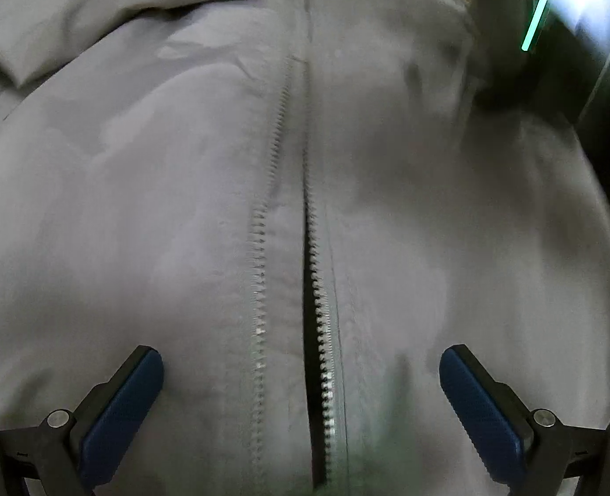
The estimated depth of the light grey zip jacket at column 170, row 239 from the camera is 12.7 cm.
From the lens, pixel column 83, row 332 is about 9.6 cm away.
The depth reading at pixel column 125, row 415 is 6.7 cm.
